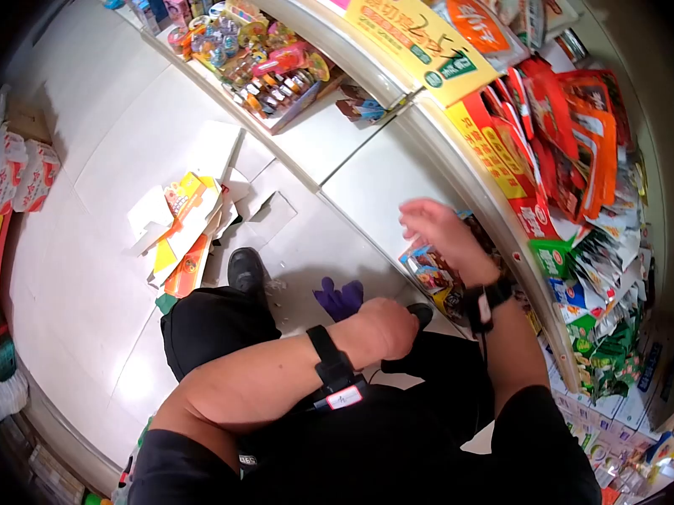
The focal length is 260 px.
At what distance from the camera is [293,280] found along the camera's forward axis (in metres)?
0.790

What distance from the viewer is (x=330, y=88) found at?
1.808ft

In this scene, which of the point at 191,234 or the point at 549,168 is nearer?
the point at 549,168

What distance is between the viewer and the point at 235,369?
8.63 inches

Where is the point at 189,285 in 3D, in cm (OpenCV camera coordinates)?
(-43.2, 9.2, 66.3)

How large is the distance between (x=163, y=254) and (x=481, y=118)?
2.646 feet

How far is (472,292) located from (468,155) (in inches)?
7.04

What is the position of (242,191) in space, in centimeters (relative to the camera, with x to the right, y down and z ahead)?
(-28.4, -18.2, 72.2)

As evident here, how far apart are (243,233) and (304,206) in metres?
0.202

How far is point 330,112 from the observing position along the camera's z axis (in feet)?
1.935

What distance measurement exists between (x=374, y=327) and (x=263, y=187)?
1.960 ft

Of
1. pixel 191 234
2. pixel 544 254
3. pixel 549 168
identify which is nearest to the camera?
pixel 549 168

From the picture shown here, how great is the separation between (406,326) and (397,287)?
0.552 m

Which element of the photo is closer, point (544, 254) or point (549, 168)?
point (549, 168)

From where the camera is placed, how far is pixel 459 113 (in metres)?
0.222

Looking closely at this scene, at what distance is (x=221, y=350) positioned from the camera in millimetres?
261

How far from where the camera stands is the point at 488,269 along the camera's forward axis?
33.0cm

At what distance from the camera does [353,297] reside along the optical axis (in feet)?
1.327

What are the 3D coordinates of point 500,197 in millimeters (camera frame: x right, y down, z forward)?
(195, -68, 262)

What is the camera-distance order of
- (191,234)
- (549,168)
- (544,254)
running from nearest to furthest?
(549,168)
(544,254)
(191,234)

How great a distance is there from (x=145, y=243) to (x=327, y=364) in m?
0.630

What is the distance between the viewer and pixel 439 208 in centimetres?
37.0
